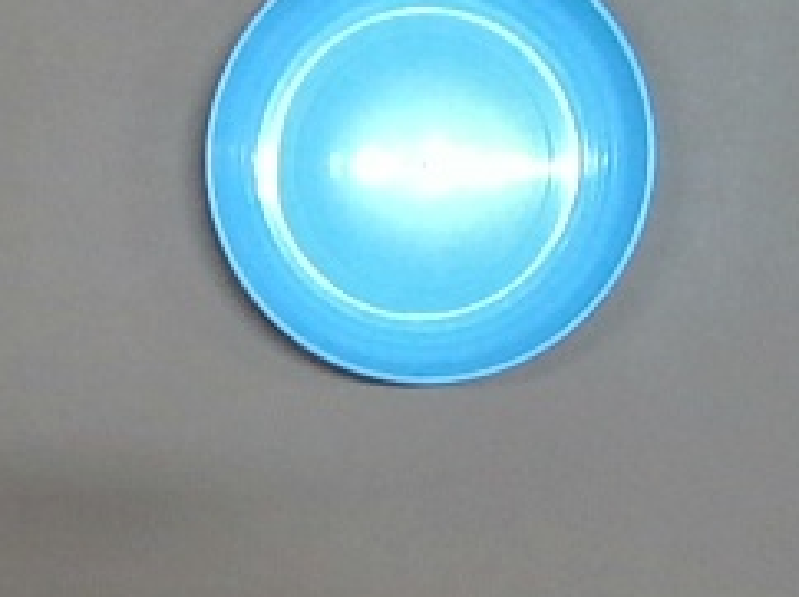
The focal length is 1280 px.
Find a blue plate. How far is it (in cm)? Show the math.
Position in the image: (430, 130)
Edge pixels: (209, 155), (652, 155)
Size in pixels = 652 − 209 = 443 px
Actual size ≈ 19.5 cm
Distance = focal length × actual size / size in pixels = 1280 × 19.5 / 443 = 56.3 cm
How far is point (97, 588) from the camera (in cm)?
61.5
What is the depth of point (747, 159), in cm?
58.2
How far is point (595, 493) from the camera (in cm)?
60.5
